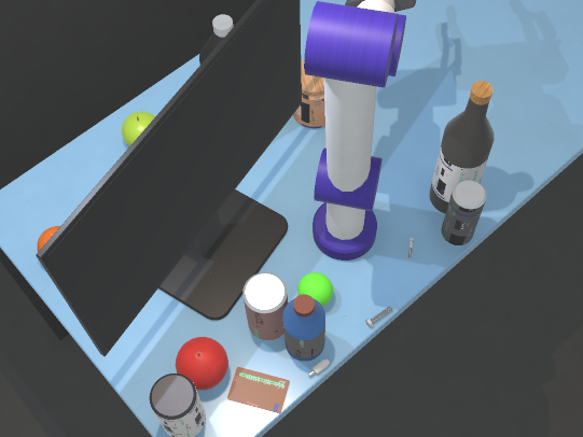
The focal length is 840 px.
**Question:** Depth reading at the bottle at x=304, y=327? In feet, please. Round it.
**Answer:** 4 feet

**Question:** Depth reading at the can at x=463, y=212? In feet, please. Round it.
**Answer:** 4 feet

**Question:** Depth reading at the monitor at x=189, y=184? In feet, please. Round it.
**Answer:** 4 feet

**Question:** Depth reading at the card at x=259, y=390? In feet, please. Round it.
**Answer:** 4 feet

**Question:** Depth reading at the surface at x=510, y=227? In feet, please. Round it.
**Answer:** 7 feet

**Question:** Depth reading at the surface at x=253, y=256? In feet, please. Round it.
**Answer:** 5 feet

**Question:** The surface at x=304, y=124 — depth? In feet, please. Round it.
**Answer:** 5 feet

